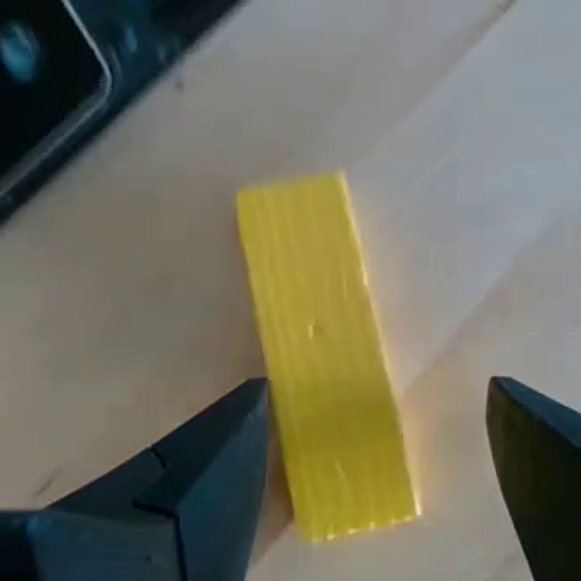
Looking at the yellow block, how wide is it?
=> 0.023 m.
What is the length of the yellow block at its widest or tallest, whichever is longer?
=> 0.070 m.
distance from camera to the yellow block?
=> 0.105 m.
